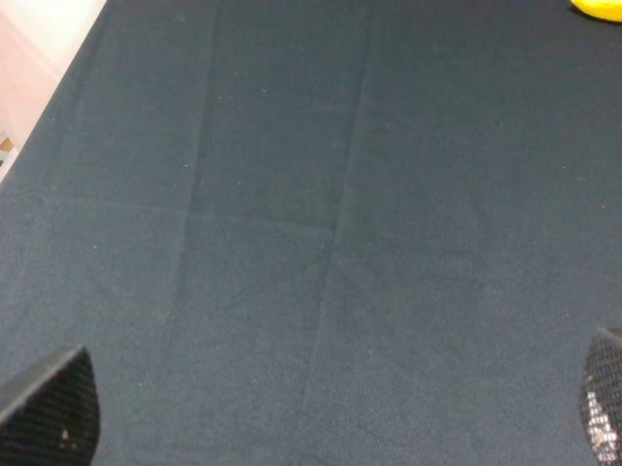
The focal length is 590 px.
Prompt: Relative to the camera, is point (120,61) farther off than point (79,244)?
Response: Yes

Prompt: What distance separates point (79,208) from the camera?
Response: 0.402m

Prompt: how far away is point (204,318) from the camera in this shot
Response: 0.365m

